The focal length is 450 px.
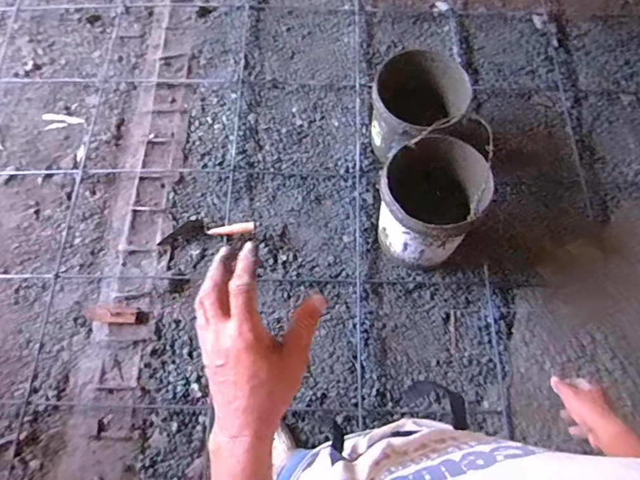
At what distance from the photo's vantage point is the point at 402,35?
1883 millimetres

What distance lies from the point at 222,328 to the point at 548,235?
157.6 centimetres

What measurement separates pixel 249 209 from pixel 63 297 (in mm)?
677

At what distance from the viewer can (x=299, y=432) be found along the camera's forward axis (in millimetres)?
1362

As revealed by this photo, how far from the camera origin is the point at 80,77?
72.30 inches

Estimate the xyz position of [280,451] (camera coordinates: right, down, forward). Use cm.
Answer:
(-11.1, 59.4, 127.8)

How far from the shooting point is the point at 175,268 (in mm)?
1532

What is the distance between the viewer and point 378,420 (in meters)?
1.367

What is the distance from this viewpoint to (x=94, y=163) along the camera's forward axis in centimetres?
167.8

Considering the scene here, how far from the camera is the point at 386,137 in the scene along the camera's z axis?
1501 mm

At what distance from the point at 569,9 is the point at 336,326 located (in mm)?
1631

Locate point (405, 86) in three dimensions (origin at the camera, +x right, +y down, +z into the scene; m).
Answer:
(0.287, -0.518, 1.530)

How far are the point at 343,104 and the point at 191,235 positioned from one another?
76.2cm

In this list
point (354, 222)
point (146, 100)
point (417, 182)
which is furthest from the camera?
point (146, 100)

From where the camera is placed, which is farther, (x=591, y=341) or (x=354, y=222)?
(x=354, y=222)

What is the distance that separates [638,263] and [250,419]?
1.753m

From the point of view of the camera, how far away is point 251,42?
1.854 m

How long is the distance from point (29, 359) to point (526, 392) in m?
1.534

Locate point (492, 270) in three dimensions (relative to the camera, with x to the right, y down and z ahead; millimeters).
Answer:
(571, 102, 1509)

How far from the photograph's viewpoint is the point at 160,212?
1.597 meters

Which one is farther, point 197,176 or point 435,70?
point 197,176

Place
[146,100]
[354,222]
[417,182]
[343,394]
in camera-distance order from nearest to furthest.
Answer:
1. [417,182]
2. [343,394]
3. [354,222]
4. [146,100]

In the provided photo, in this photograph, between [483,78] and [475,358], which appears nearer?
[475,358]
